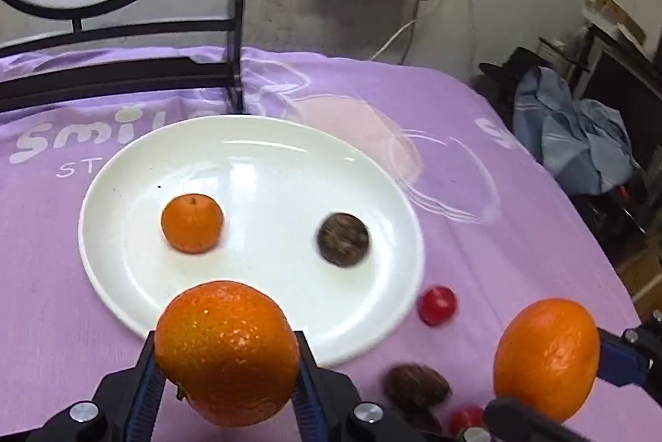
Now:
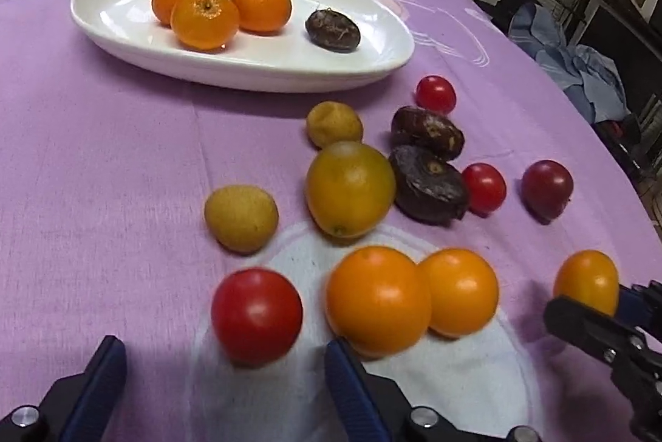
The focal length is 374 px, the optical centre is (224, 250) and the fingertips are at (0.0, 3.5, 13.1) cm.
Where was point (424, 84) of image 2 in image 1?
[428, 298]
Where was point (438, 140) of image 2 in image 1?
[424, 407]
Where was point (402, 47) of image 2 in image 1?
[411, 263]
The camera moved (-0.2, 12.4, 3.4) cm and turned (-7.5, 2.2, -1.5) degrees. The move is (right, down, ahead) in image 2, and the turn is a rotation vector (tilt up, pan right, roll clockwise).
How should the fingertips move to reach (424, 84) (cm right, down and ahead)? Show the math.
Match in image 1: (428, 298)
Lens distortion: too large to triangulate
Estimated depth ≈ 21.5 cm
Right of the camera ≈ 13.9 cm
Down from the camera ≈ -11.5 cm
From the fingertips = (right, down, depth) - fingertips = (13.9, -11.5, 21.5) - (0.0, 3.5, 13.1) = (13.9, -15.0, 8.4) cm
Between the fingers? no
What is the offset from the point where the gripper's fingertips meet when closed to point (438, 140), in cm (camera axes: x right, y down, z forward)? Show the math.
Match in image 1: (424, 407)
Lens distortion: too large to triangulate
Estimated depth ≈ 16.0 cm
Right of the camera ≈ 10.8 cm
Down from the camera ≈ -5.5 cm
From the fingertips = (right, down, depth) - fingertips = (10.8, -5.5, 16.0) - (0.0, 3.5, 13.1) = (10.8, -9.0, 2.9) cm
Between the fingers? no
